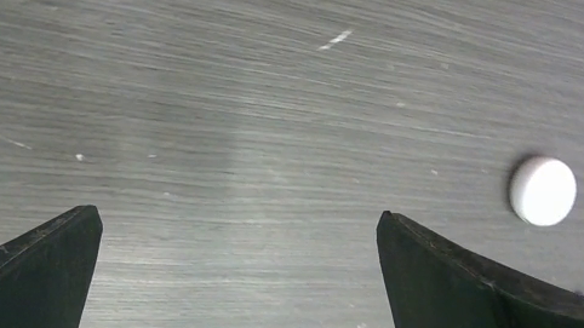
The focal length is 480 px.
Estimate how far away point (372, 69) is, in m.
0.292
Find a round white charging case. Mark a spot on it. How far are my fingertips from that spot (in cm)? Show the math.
Where the fingertips would meet: at (236, 217), depth: about 14.9 cm
Round white charging case: at (543, 191), depth: about 32.9 cm
Forward = object depth - fingertip depth = 32.9 - 14.9 = 18.0 cm
Right of the fingertips: about 21.2 cm
Down from the fingertips: about 0.3 cm
Straight-line distance = sqrt(forward^2 + right^2 + down^2) = sqrt(18.0^2 + 21.2^2 + 0.3^2) = 27.8 cm
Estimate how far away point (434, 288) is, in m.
0.106
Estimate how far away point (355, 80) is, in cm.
28.9
